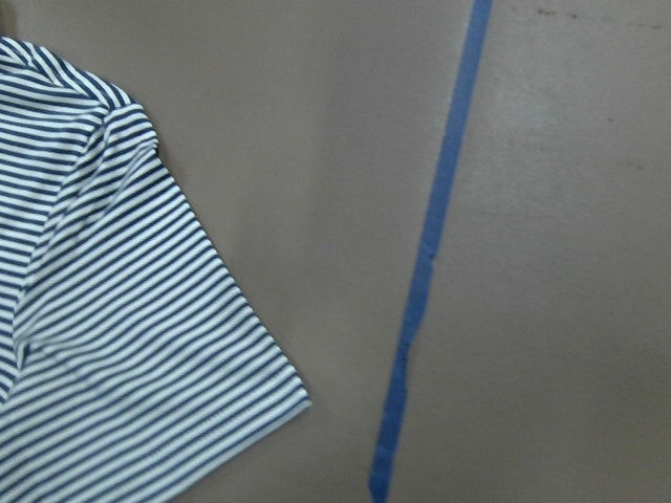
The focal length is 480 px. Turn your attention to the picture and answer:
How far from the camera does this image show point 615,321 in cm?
23.3

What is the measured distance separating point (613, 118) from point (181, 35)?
0.822 feet

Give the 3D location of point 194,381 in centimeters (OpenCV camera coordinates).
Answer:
(-7.3, 6.8, 24.8)

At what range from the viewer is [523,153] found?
0.833ft

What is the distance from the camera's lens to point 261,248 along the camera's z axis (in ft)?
0.854

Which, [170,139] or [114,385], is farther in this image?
[170,139]

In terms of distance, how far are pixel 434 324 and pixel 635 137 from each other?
142mm

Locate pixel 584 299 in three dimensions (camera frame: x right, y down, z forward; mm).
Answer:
(121, 24, 236)

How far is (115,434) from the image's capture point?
0.247 meters

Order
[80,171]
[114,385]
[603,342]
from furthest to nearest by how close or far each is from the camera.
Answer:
[80,171]
[114,385]
[603,342]

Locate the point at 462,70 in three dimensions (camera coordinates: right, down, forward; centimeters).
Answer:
(7.0, -9.9, 26.7)

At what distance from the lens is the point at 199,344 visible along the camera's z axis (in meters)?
0.251

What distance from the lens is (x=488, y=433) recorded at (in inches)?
8.98

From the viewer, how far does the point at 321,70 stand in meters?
0.278

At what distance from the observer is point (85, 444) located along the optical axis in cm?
24.6

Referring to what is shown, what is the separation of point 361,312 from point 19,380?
0.185 metres

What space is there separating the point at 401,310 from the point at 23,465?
8.10 inches

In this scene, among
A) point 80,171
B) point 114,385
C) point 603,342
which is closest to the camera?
point 603,342

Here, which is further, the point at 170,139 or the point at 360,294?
the point at 170,139

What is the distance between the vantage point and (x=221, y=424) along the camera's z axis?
24.1cm

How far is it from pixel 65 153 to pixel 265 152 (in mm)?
119

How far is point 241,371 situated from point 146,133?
0.147 metres

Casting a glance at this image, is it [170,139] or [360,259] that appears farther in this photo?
[170,139]
